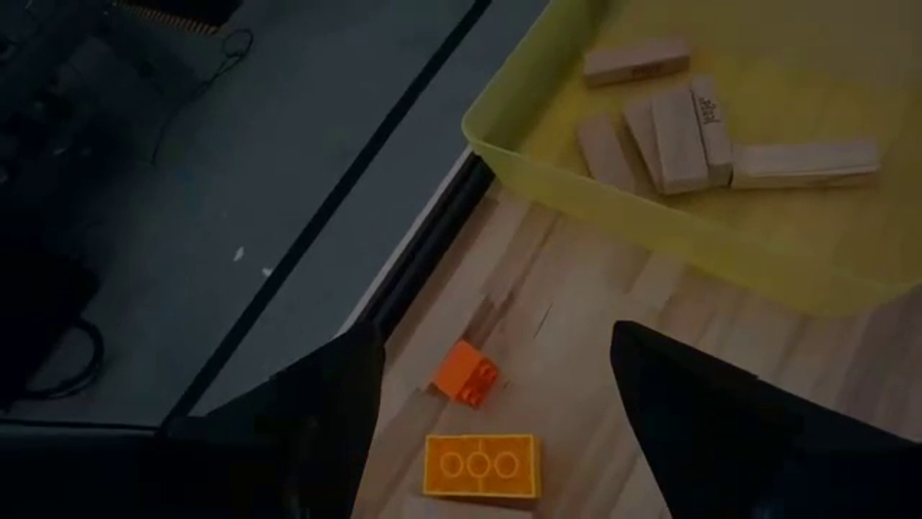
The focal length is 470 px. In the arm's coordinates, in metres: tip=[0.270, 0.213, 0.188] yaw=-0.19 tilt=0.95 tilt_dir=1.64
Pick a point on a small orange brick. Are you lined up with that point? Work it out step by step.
Small orange brick: pixel (467, 372)
Going straight down, the gripper lands at: (598, 461)
Gap right in the picture ~ -0.065 m
Gap up in the picture ~ 0.049 m
Picture right, in the arm's axes = (cos(yaw), sin(yaw)) = (cos(-0.19), sin(-0.19)) = (0.982, -0.189)
Picture up, in the arm's axes = (-sin(yaw), cos(yaw)) = (0.189, 0.982)
Move = gap right * picture right + gap up * picture up = -0.065 * (0.982, -0.189) + 0.049 * (0.189, 0.982) = (-0.055, 0.060) m
New position = tip + move = (0.270, 0.213) + (-0.055, 0.060) = (0.215, 0.273) m
Distance to move = sqrt((-0.055)**2 + 0.060**2) = 0.081 m
Lined up (within 0.02 m)? 0.081 >= 0.02, so no
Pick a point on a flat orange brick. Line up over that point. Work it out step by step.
Flat orange brick: pixel (483, 467)
Going straight down, the gripper lands at: (598, 461)
Gap right in the picture ~ -0.061 m
Gap up in the picture ~ -0.002 m
Picture right, in the arm's axes = (cos(yaw), sin(yaw)) = (cos(-0.19), sin(-0.19)) = (0.982, -0.189)
Picture up, in the arm's axes = (-sin(yaw), cos(yaw)) = (0.189, 0.982)
Move = gap right * picture right + gap up * picture up = -0.061 * (0.982, -0.189) + (-0.002) * (0.189, 0.982) = (-0.060, 0.010) m
New position = tip + move = (0.270, 0.213) + (-0.060, 0.010) = (0.210, 0.223) m
Distance to move = sqrt((-0.060)**2 + 0.010**2) = 0.061 m
Lined up before moving (within 0.02 m)? 0.061 >= 0.02, so no
